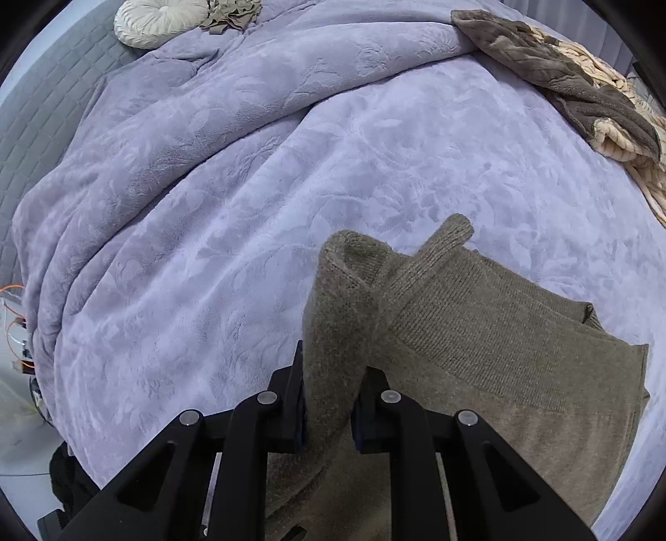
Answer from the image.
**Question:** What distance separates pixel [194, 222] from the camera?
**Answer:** 24.6 centimetres

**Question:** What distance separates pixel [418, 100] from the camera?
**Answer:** 22.6 centimetres

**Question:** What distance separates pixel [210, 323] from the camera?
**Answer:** 21.0 centimetres

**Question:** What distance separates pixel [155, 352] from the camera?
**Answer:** 21.3 centimetres

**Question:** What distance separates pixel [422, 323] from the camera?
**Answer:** 17.3 centimetres

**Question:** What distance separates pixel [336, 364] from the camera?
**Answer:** 8.8 centimetres

